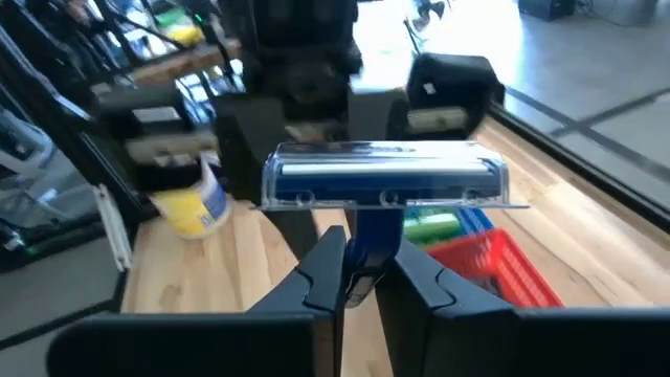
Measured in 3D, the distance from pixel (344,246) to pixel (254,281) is 45.0 cm.
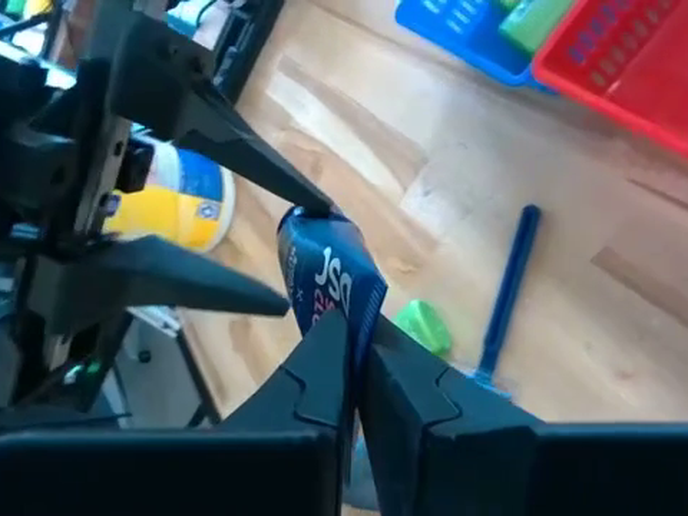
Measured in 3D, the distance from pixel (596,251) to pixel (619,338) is 4.6 cm.
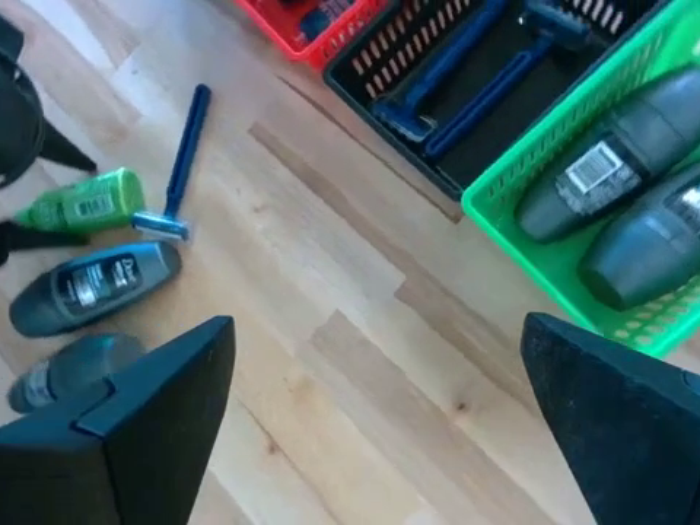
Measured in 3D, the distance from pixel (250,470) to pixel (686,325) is 25.2 cm.
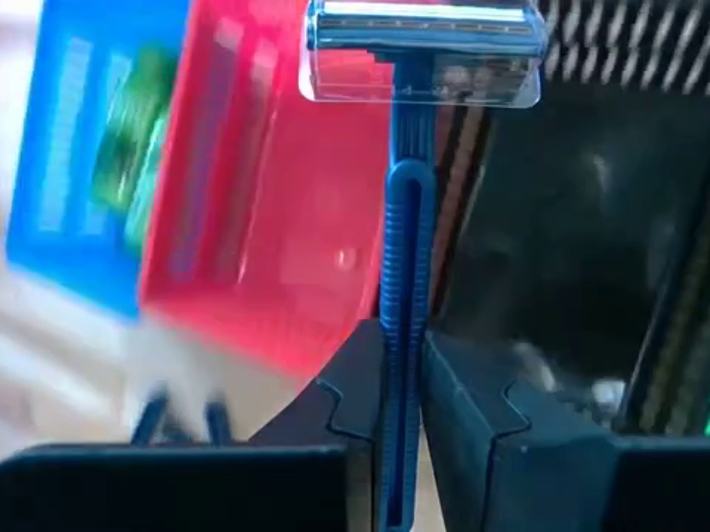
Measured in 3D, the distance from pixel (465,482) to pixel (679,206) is 15.7 cm.
